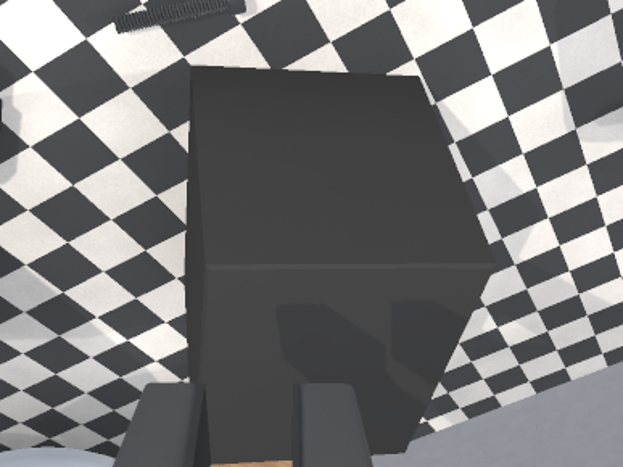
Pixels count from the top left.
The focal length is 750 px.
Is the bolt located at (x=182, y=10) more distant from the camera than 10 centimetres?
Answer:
Yes
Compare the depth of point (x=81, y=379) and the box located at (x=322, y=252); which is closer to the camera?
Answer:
The box located at (x=322, y=252)
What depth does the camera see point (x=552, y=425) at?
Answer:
221.4 centimetres
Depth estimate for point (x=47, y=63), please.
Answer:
21.5 centimetres
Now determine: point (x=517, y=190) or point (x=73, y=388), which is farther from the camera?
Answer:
Point (x=73, y=388)
